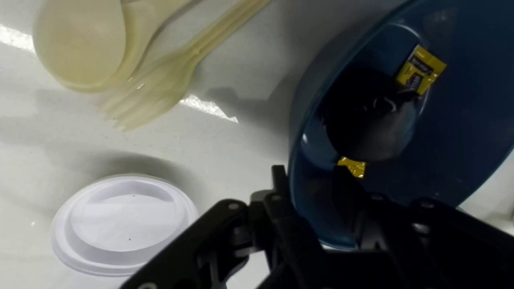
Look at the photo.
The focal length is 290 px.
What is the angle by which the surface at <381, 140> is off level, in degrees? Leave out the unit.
17

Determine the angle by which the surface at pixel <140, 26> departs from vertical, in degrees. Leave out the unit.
71

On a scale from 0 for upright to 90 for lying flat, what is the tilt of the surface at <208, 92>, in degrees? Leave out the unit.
90

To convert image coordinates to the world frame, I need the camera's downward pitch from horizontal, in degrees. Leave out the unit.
53

